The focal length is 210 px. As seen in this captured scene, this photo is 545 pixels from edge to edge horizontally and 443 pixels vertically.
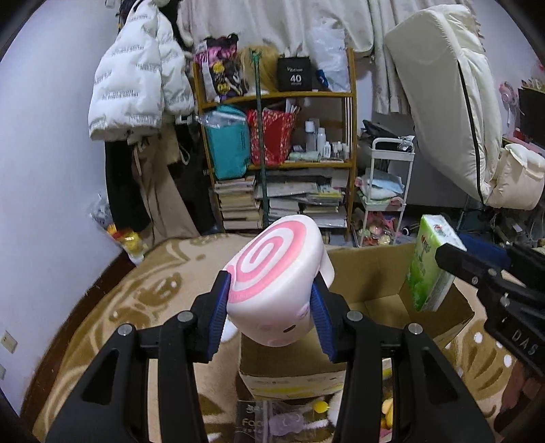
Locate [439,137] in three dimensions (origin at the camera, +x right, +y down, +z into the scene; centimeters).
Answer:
(67.7, -33.8, 57.9)

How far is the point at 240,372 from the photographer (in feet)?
0.42

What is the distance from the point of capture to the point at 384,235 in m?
0.96

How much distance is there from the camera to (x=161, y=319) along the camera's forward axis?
0.30 meters

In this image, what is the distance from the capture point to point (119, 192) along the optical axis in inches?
29.94

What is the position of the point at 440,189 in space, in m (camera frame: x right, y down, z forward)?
(1.174, -0.225, 1.078)

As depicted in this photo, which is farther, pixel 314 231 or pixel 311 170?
pixel 311 170

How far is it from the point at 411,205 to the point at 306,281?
146.1 cm

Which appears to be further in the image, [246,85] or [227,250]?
[246,85]

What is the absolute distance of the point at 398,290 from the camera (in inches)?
11.48

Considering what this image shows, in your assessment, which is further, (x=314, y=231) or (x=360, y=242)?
(x=360, y=242)

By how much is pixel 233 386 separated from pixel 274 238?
0.710 feet

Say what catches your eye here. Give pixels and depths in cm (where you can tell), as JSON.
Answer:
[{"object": "wall", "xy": [44, 191]}, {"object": "cardboard box", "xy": [371, 273], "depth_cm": 26.7}, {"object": "pink-swirl plush", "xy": [276, 276], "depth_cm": 9.4}]

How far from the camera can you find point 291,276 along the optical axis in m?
0.09

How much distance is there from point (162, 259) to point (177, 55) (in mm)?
806

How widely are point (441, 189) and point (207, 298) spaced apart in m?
1.58

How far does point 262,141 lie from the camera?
83.0 centimetres

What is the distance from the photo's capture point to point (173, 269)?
407 millimetres
